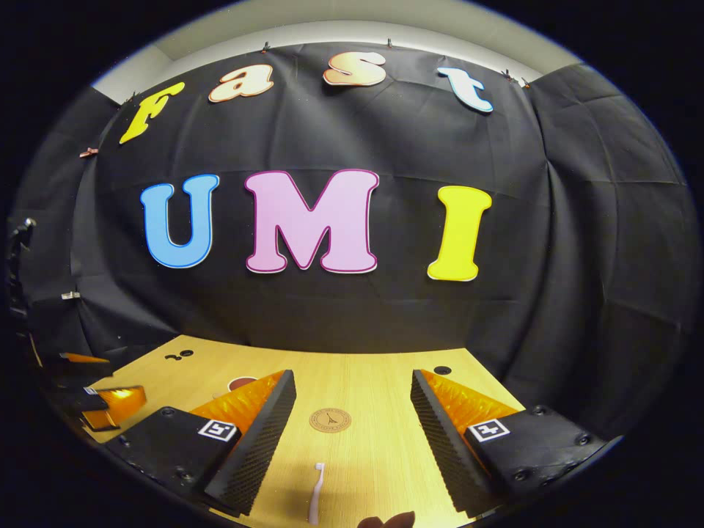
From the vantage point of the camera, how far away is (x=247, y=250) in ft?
1.996

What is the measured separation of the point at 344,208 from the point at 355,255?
0.473 feet

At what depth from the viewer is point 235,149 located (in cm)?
54.8

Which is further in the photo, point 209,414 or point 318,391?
point 318,391

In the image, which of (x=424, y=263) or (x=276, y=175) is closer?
(x=276, y=175)

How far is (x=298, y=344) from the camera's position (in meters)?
0.692

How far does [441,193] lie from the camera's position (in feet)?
1.980

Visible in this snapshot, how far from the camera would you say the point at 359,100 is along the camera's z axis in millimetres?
549

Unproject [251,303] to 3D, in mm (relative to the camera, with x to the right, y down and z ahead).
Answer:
(-298, 134, 649)

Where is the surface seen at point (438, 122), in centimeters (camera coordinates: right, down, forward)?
(27.0, -49.8, 57.2)

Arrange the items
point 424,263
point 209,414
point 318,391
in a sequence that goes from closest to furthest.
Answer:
point 209,414 < point 318,391 < point 424,263

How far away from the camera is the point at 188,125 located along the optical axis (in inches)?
19.94

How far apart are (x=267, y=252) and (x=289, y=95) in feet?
1.848

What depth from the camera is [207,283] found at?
2.042 feet

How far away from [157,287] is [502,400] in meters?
1.094

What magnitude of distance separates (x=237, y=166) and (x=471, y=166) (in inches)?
27.00

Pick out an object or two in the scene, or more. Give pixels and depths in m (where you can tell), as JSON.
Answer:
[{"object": "coaster", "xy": [330, 421], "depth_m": 0.386}, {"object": "white toothbrush", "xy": [314, 501]}]

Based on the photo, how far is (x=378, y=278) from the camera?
644mm
